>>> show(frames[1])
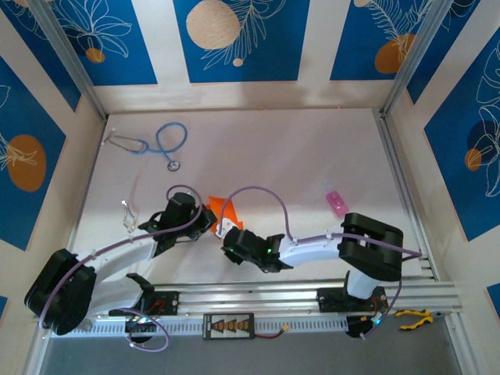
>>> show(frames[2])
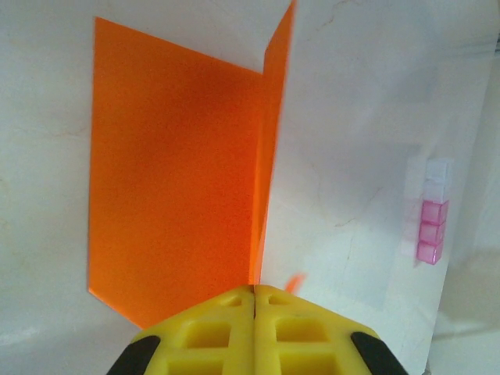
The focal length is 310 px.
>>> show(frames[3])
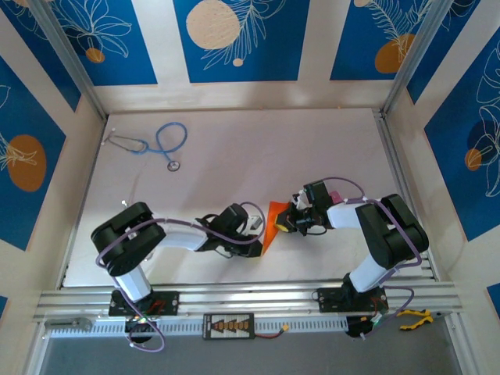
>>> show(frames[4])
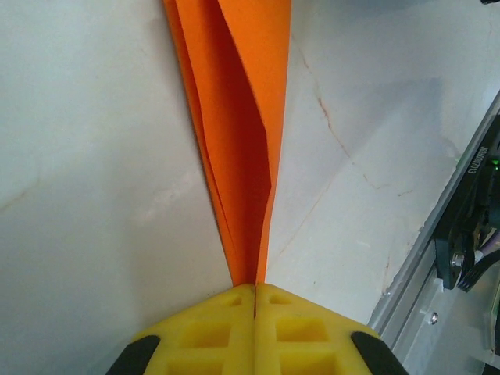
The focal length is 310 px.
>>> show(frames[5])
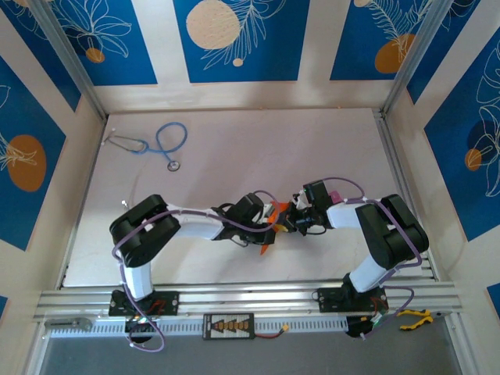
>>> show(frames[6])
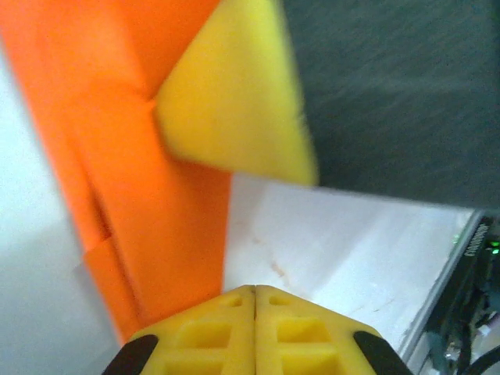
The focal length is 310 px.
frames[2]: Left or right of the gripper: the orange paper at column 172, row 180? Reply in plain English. That's left.
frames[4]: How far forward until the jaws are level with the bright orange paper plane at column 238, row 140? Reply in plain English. The bright orange paper plane at column 238, row 140: 0.6 centimeters.
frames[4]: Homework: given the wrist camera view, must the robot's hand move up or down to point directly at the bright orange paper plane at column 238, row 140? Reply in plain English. Up, as the camera sees it.
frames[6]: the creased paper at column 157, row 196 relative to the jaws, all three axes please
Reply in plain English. Estimate: 2.5 centimeters left, 3.7 centimeters up and 0.2 centimeters back.
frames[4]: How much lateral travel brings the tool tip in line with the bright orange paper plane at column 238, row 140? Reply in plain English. 0.5 centimeters left to line up with the bright orange paper plane at column 238, row 140.
